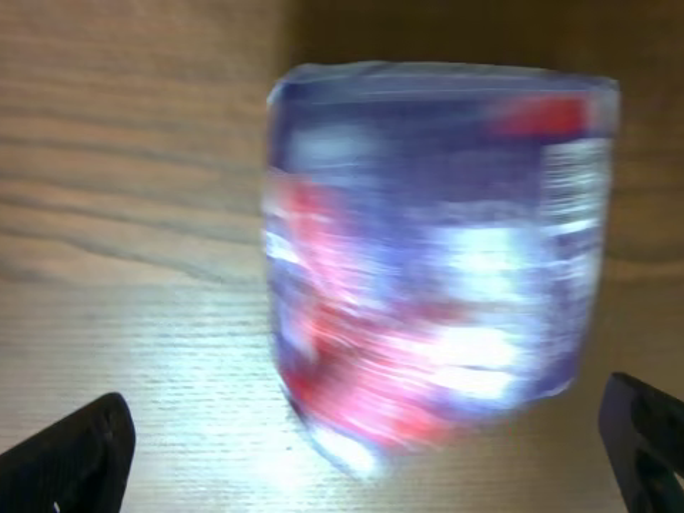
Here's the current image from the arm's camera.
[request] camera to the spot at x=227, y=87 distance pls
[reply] 19.9 centimetres.
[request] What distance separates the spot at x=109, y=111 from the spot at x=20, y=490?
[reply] 17.1 centimetres.
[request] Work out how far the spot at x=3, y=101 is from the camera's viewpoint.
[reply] 19.4 centimetres.
